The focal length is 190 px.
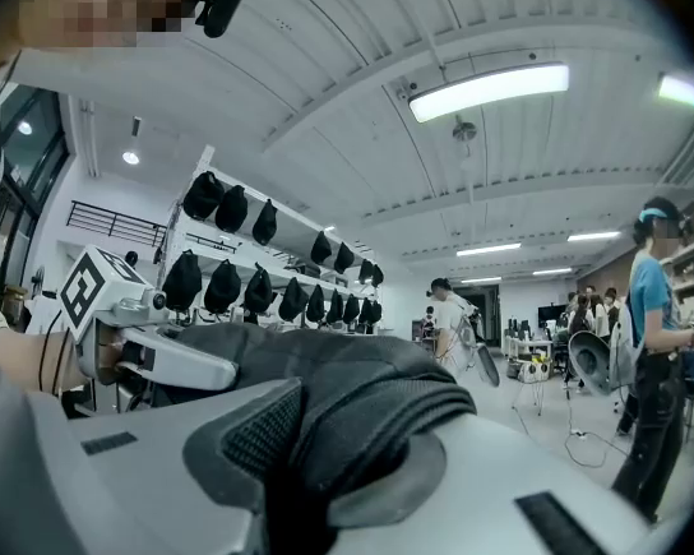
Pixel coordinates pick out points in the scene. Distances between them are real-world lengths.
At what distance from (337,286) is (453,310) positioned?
117.5 centimetres

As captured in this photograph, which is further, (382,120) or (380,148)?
(380,148)

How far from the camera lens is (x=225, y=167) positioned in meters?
1.882

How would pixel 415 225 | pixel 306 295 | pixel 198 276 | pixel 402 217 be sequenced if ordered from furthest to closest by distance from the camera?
pixel 415 225, pixel 402 217, pixel 306 295, pixel 198 276

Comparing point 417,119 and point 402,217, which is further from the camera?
point 402,217

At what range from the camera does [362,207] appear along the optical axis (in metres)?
2.919

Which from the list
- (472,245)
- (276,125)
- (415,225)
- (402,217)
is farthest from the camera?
(472,245)

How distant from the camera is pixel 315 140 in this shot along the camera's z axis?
171.2 centimetres

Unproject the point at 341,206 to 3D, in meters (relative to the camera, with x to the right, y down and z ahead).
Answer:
(-0.076, -1.105, 2.884)

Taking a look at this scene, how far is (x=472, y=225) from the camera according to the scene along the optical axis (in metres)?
3.019

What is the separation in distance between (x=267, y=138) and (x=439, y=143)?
5.672 ft

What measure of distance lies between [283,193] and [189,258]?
7.326ft

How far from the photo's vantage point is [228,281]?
2.359ft

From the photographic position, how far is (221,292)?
70.3 cm

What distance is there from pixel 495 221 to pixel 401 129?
2528 mm

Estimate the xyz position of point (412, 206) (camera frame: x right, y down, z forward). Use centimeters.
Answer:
(97.9, -105.1, 272.8)

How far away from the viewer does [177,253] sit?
2.021 ft

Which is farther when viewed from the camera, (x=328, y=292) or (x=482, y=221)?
(x=482, y=221)

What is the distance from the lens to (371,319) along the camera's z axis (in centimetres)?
190.8

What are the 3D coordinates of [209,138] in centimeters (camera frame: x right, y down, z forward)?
(-136.2, -147.0, 144.5)

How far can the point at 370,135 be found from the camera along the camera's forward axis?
65.68 inches

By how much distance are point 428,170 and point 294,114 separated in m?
1.583

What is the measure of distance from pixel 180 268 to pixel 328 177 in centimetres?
214.1
